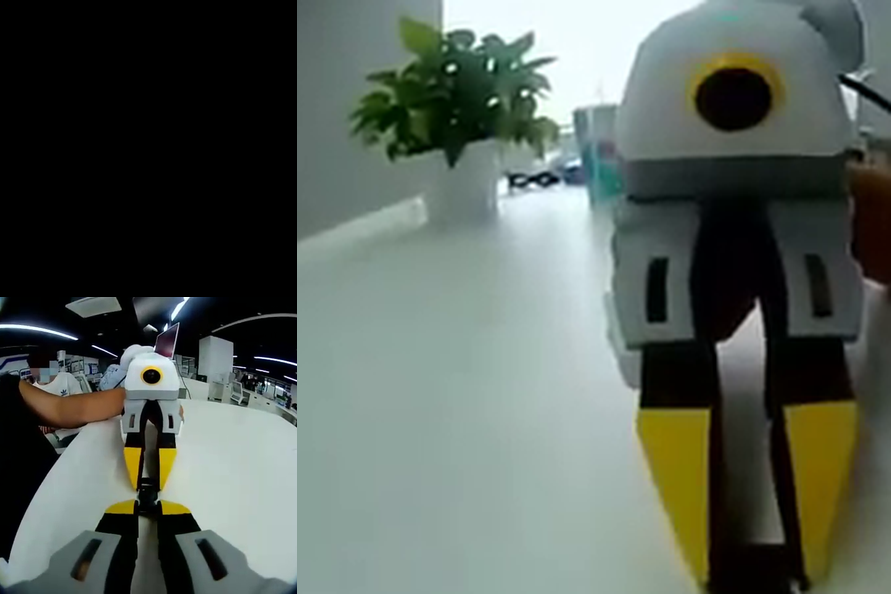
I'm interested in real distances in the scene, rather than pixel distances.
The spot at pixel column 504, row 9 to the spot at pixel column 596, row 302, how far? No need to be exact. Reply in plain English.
2277 mm
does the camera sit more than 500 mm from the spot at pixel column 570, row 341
no
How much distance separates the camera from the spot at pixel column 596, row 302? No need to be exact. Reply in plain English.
The camera is 400 mm from the spot at pixel column 596, row 302.
